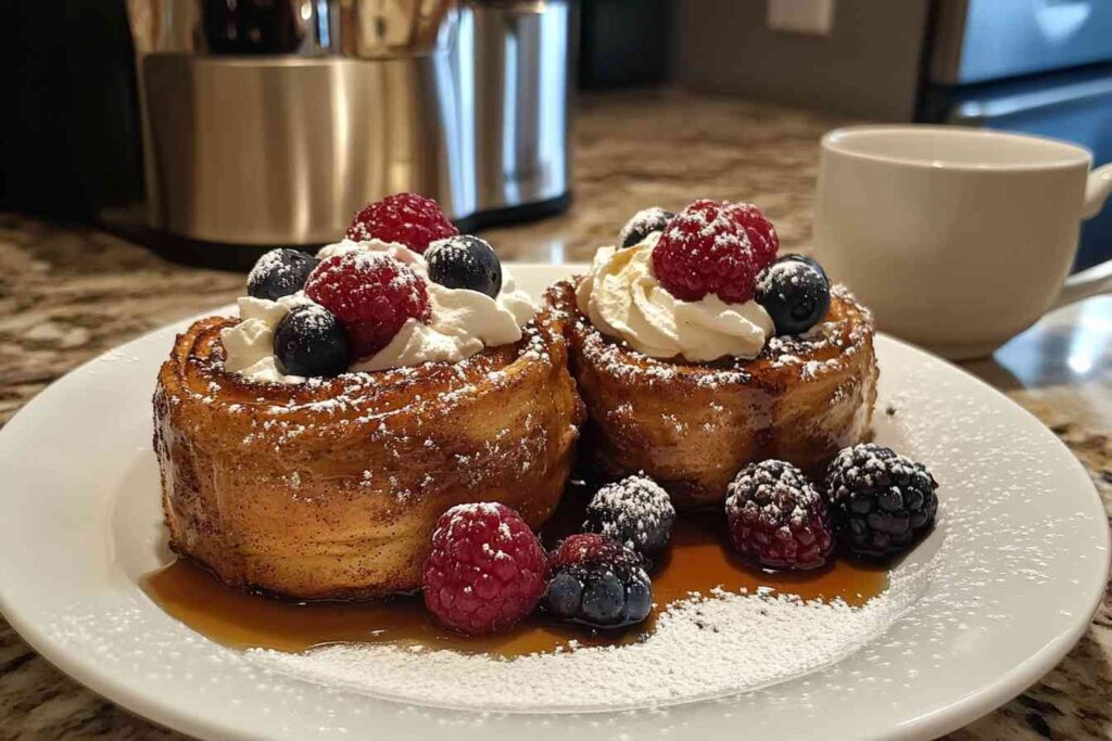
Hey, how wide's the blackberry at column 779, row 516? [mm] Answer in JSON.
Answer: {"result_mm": 24}
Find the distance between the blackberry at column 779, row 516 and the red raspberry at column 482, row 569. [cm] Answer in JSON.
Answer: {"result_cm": 6.2}
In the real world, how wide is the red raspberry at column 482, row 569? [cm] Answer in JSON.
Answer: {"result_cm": 2.2}
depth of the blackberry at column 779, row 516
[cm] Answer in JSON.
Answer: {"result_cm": 31.2}
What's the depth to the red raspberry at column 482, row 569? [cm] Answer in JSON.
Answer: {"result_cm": 28.6}
